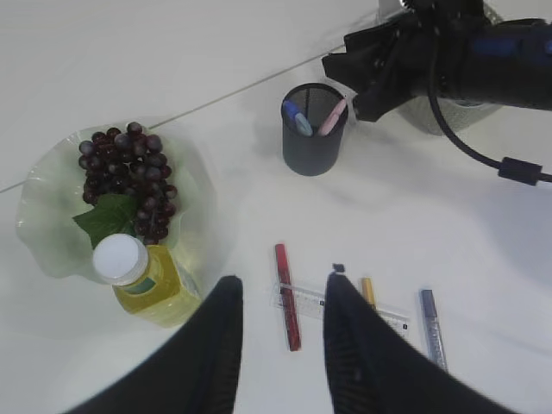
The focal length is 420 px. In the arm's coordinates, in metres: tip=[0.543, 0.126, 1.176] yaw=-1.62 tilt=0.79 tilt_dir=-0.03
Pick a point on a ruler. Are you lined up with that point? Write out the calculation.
Ruler: pixel (302, 300)
Where the gripper would land if it went straight down: (284, 364)
Gap right in the picture ≈ 0.021 m
Gap up in the picture ≈ 0.073 m
Picture right, in the arm's axes = (cos(yaw), sin(yaw)) = (cos(-1.62), sin(-1.62)) = (-0.049, -0.999)
Picture up, in the arm's axes = (-sin(yaw), cos(yaw)) = (0.999, -0.049)
Move = gap right × picture right + gap up × picture up = 0.021 × (-0.049, -0.999) + 0.073 × (0.999, -0.049) = (0.072, -0.025) m
Target = tip + move = (0.543, 0.126) + (0.072, -0.025) = (0.615, 0.101) m
Length of the move = √(0.072² + (-0.025)²) = 0.076 m
Lined up (within 0.02 m)? 0.076 ≥ 0.02, so no
